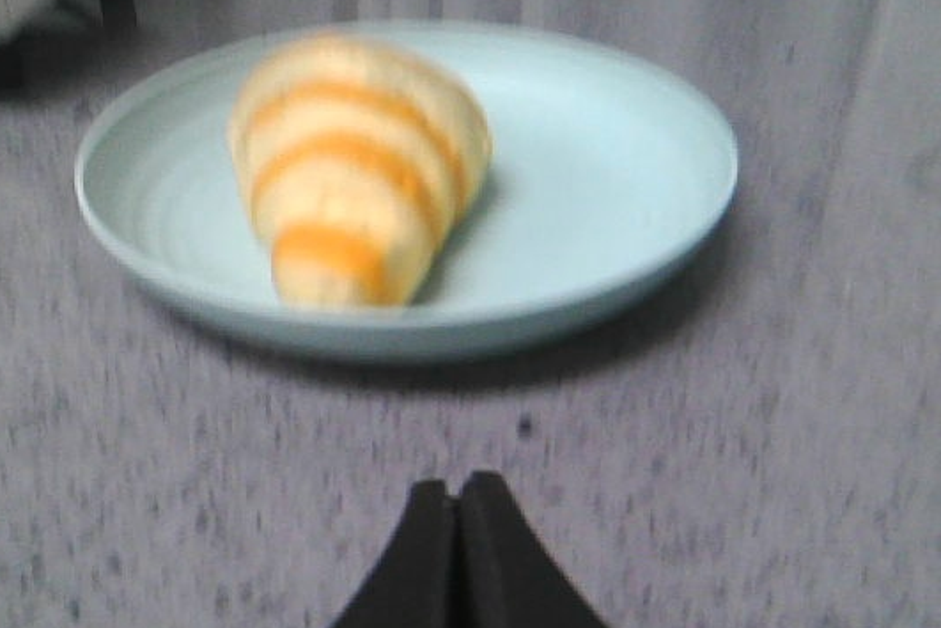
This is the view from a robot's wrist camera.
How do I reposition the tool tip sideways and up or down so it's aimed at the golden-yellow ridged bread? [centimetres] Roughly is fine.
3 centimeters to the left and 3 centimeters up.
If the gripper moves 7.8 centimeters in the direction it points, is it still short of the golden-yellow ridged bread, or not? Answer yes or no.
Yes.
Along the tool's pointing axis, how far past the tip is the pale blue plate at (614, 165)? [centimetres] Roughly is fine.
21 centimeters.
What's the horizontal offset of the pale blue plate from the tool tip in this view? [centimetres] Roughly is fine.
6 centimeters to the right.
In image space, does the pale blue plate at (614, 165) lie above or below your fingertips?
In the camera image, the pale blue plate at (614, 165) is above the fingertips.
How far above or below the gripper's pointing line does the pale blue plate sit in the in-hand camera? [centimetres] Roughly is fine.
1 centimeter up.
